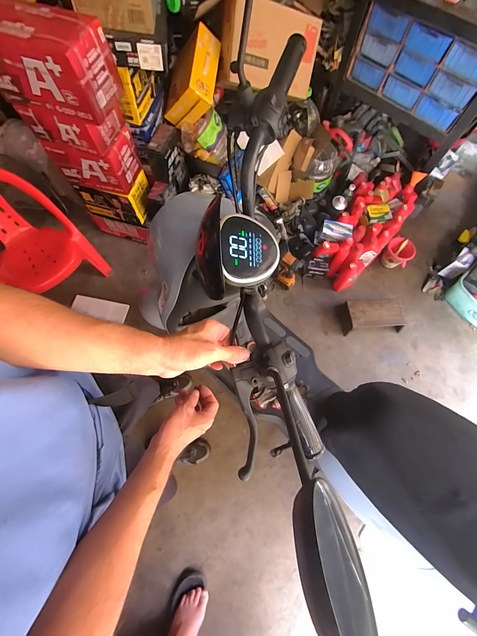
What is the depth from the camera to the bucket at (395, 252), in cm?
157.7
